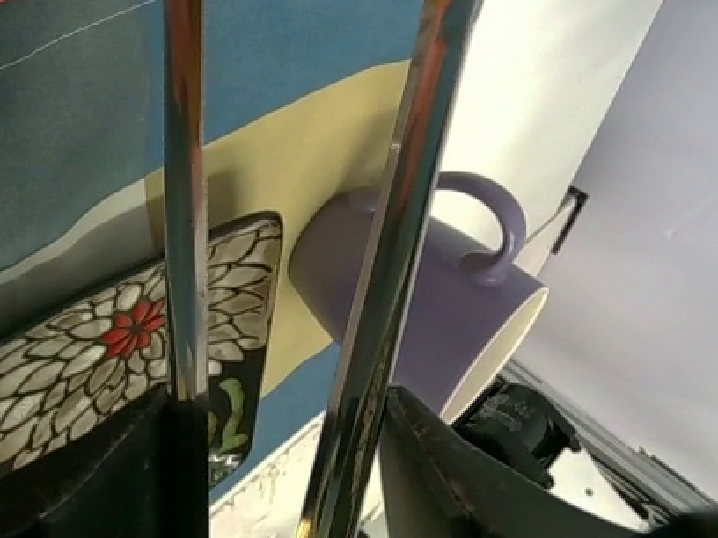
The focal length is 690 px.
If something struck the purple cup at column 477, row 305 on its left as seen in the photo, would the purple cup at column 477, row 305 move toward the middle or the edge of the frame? the edge
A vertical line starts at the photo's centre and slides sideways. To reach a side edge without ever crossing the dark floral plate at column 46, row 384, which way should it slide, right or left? right
